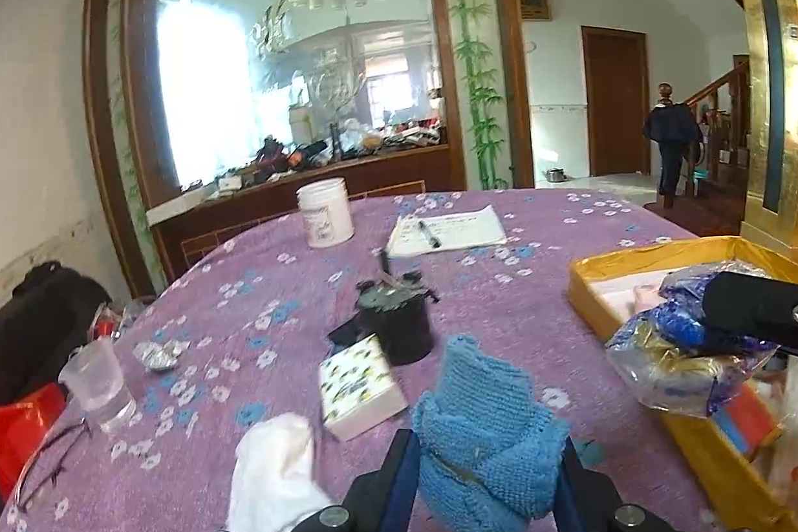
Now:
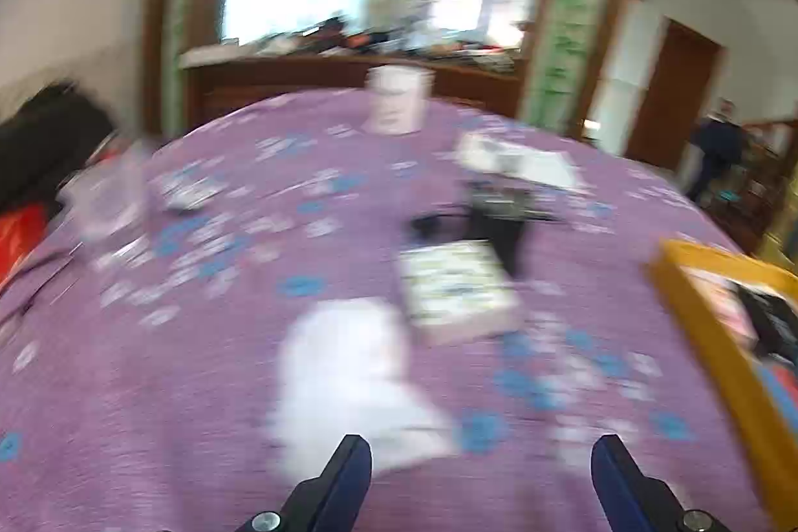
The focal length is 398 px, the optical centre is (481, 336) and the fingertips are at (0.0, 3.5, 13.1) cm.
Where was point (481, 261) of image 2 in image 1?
[368, 356]
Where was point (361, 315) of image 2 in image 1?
[270, 433]
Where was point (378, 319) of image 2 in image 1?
[283, 433]
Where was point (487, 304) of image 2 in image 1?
[370, 395]
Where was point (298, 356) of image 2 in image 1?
[235, 473]
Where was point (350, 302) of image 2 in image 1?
[267, 422]
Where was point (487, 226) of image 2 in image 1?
[376, 321]
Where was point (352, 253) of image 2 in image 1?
[289, 374]
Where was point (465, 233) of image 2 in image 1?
[367, 331]
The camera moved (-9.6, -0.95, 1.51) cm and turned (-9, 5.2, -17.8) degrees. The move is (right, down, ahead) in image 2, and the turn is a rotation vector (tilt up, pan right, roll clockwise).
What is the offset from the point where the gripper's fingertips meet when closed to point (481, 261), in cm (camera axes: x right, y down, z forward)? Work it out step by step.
In image 1: (368, 356)
Lens distortion: small
With the camera's turn undone = (368, 356) rotated by (9, -5.2, 17.8) degrees = (336, 251)
Disparity in x = 336 − 481 = -145 px
Pixels from centre = 336 − 481 = -145 px
Depth = (focal length × move right − pixels from centre × move ahead) ÷ disparity = (398 × (-9.6) − (-145) × 1.51) ÷ (-145) = (-3820.8 − (-218.95)) ÷ (-145) = -3601.85 ÷ (-145) = 24.8 cm
Right of the camera = (x − centre x) × depth ÷ focal length = (481 − 481) × 24.8 ÷ 398 = 0.0 cm
Down from the camera = (y − centre y) × depth ÷ focal length = (261 − 336) × 24.8 ÷ 398 = -4.7 cm
Offset = (right, down, depth) − fingertips = (0.0, -4.7, 24.8) − (0.0, 3.5, 13.1) = (0.0, -8.2, 11.7) cm
If I closed now, would that point be between the fingertips? no
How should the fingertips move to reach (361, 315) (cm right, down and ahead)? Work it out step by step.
In image 1: (270, 433)
Lens distortion: too large to triangulate
Depth by eye ≈ 21.3 cm
Right of the camera ≈ -6.7 cm
Down from the camera ≈ -1.1 cm
Offset = (right, down, depth) − fingertips = (-6.7, -1.1, 21.3) − (0.0, 3.5, 13.1) = (-6.7, -4.6, 8.2) cm
If I closed now, would that point be between the fingertips? no
